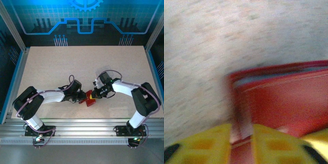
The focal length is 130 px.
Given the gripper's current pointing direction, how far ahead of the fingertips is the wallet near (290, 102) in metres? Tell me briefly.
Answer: About 0.009 metres along the axis.
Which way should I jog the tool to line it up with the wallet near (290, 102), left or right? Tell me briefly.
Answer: I'd say right.
